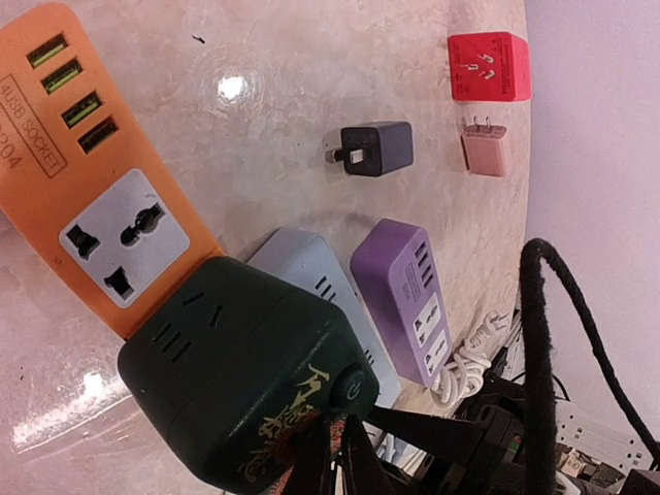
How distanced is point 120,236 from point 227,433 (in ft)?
0.20

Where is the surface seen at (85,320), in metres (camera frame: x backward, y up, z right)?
(-0.122, -0.029, -0.099)

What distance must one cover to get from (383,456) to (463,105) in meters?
0.34

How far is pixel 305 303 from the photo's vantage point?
0.09 m

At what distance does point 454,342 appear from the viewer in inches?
16.26

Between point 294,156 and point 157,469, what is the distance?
0.18 meters

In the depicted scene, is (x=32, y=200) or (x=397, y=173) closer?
(x=32, y=200)

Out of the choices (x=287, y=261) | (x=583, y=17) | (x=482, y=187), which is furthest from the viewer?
(x=583, y=17)

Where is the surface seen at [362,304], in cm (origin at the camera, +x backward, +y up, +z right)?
(-25.4, -4.0, 2.2)

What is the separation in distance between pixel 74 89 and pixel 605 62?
68.1 centimetres

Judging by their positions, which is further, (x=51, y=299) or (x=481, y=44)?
(x=481, y=44)

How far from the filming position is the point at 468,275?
0.40m

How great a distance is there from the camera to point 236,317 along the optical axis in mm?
94

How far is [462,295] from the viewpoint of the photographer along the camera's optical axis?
39.5cm

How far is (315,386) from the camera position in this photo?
0.09 meters

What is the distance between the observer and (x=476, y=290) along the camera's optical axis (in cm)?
43.1

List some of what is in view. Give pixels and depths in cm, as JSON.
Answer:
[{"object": "dark green cube", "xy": [248, 382], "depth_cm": 8.1}, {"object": "orange power strip", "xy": [93, 195], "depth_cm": 8.2}]

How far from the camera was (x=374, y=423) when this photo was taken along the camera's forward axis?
0.15 m
